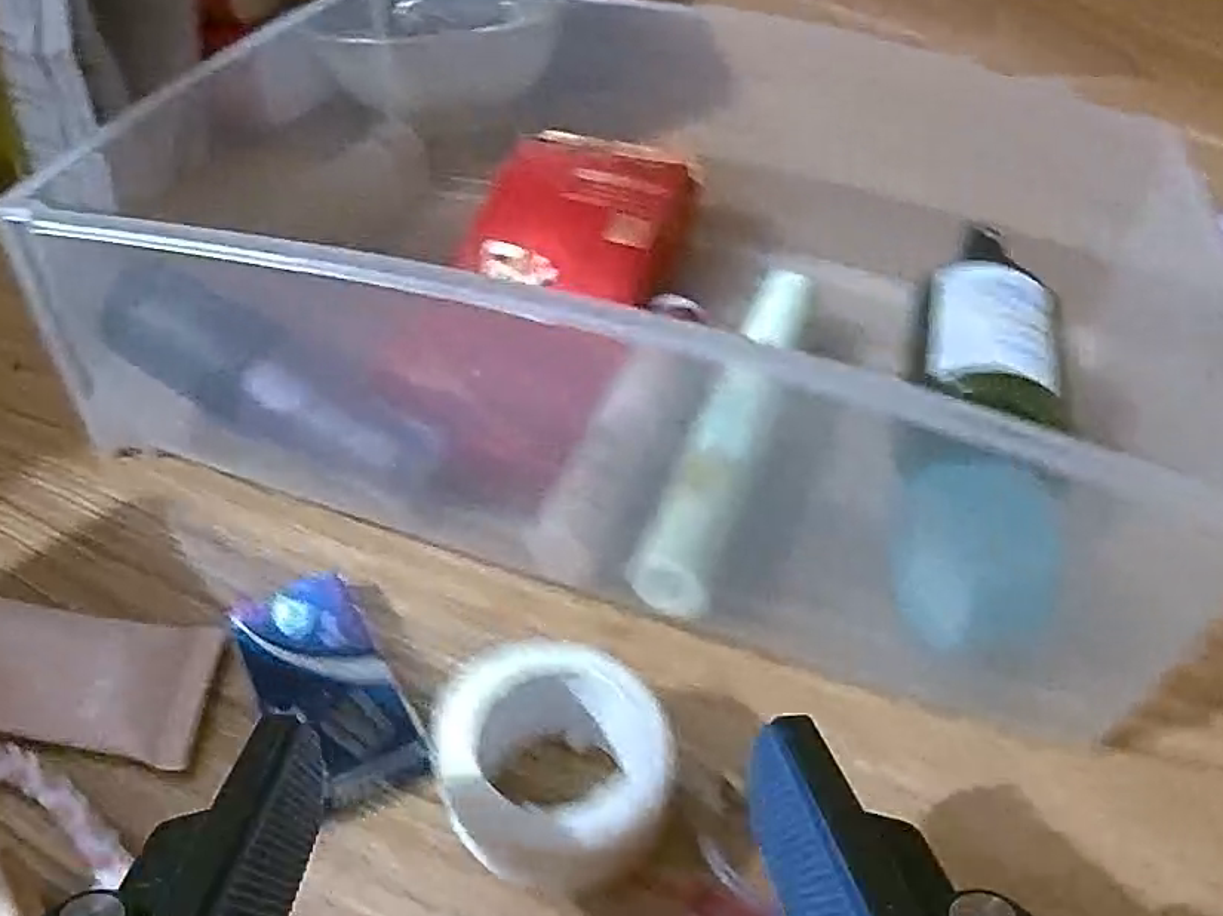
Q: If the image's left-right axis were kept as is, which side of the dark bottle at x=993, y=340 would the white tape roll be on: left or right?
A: left
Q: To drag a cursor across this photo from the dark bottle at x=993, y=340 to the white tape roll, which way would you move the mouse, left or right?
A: left
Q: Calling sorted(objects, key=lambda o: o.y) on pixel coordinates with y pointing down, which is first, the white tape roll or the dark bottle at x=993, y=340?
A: the dark bottle
